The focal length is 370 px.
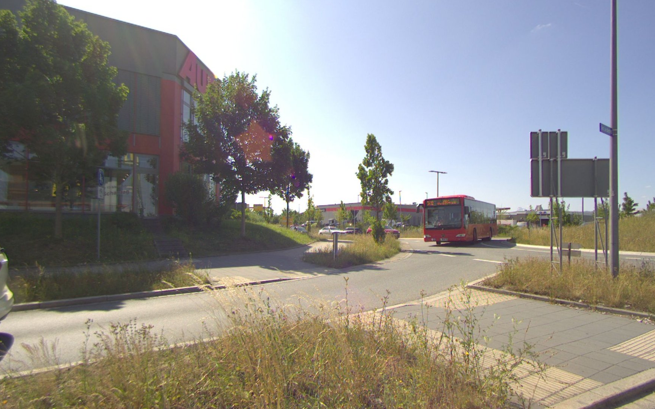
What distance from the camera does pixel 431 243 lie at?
2217 cm

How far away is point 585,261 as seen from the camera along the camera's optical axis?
939 cm

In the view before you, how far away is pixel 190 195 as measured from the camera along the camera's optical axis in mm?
19731

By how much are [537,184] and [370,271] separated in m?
4.82

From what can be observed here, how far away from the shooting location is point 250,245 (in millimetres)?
17662

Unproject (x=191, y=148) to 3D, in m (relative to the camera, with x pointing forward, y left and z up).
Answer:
(16.85, 6.21, 2.48)

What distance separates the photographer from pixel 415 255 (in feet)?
50.6

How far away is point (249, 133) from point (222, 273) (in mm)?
7844

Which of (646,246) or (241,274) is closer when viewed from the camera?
(241,274)

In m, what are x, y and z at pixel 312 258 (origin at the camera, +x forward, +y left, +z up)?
(13.10, 0.55, -1.85)

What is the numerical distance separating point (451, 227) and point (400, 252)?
23.3 feet

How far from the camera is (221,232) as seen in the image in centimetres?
1893

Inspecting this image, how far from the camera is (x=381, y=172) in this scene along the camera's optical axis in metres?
20.3

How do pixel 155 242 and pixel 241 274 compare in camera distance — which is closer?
pixel 241 274

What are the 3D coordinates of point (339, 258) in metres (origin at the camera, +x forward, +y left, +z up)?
(13.43, -0.42, -1.89)

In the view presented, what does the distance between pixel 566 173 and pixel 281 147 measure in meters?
12.1

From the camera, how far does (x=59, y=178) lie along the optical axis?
1422 cm

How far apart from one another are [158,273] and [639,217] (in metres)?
25.1

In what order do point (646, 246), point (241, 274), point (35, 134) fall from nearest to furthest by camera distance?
point (241, 274)
point (35, 134)
point (646, 246)

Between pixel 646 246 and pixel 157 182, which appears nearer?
pixel 646 246

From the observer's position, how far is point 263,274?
33.3ft

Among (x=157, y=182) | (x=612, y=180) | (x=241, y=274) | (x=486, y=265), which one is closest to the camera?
(x=612, y=180)

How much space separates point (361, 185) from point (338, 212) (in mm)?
58394
